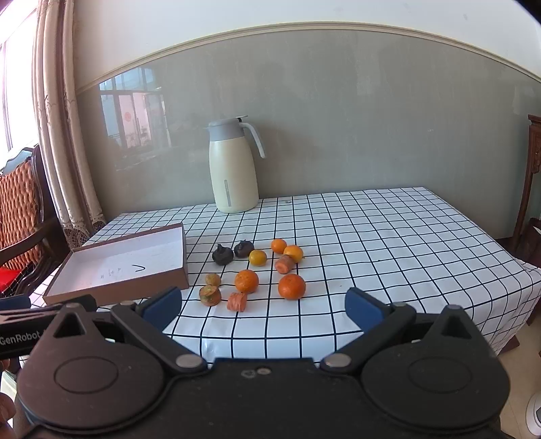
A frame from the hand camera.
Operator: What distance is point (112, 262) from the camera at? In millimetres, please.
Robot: 529 millimetres
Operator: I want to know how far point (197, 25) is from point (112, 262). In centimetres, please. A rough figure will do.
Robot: 75 centimetres
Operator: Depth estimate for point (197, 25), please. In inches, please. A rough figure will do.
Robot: 23 inches
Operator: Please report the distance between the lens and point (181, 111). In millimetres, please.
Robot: 715 millimetres
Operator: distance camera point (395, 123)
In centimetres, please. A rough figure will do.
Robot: 68 centimetres
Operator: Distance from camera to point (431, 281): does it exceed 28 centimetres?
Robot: yes
